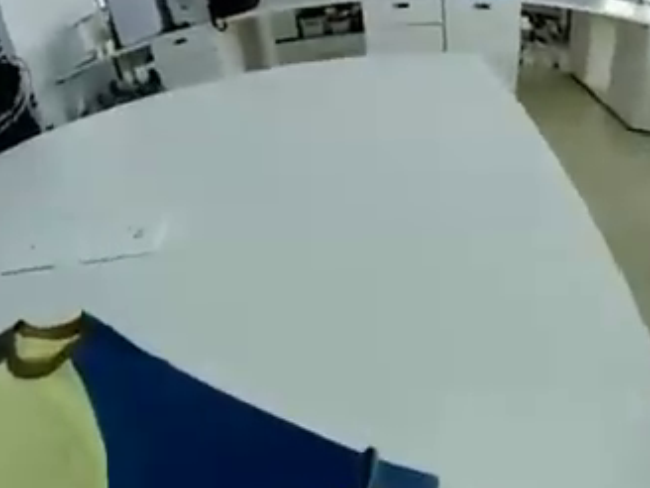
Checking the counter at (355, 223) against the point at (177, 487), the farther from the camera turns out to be the counter at (355, 223).
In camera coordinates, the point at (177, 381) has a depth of 27.7 cm.
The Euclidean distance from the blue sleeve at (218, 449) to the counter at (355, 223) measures 23.8 cm.
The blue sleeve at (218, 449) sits 23.1 cm from the camera.
